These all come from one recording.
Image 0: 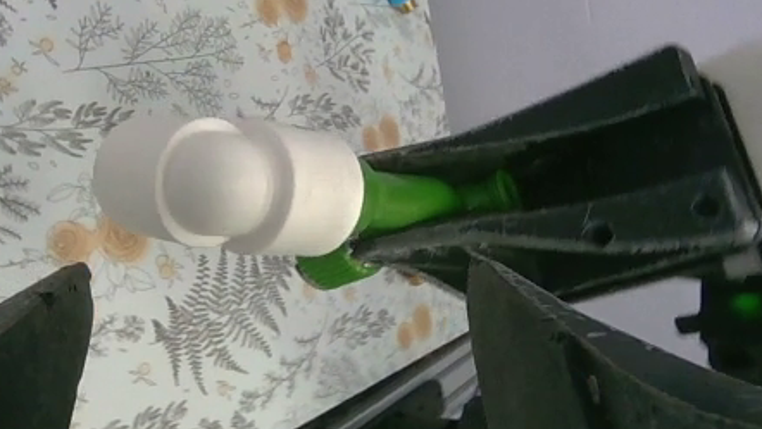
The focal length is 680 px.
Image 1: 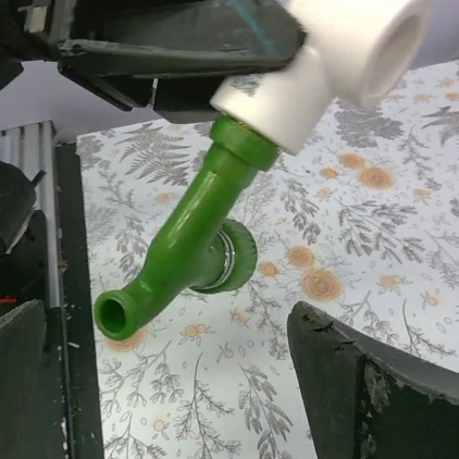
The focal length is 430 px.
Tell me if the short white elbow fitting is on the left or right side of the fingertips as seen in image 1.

right

